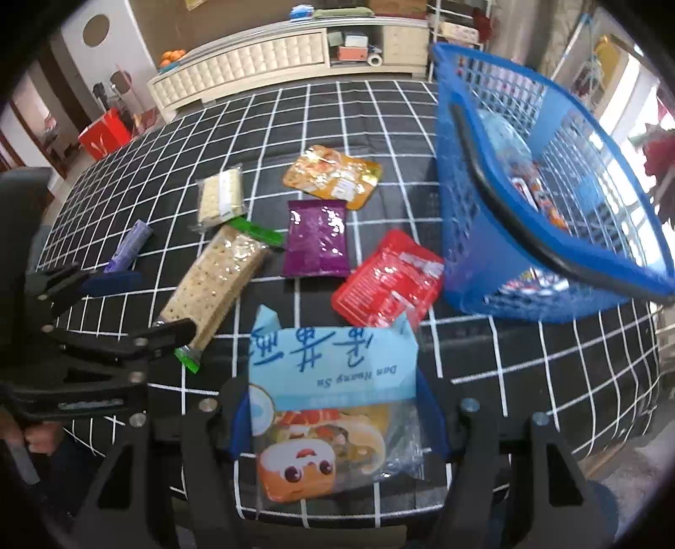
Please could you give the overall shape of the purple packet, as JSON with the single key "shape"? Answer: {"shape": "rectangular"}
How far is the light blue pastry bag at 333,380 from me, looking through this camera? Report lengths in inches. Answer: 3.6
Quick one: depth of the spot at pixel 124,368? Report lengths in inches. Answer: 3.7
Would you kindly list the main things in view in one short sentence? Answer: There are several snack packets and a blue plastic basket on a dark checked tablecloth, with a long white cabinet behind and black gripper parts in front.
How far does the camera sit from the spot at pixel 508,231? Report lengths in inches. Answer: 2.8
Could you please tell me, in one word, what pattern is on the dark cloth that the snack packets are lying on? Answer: Grid
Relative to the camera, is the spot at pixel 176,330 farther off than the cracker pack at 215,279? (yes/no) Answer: no
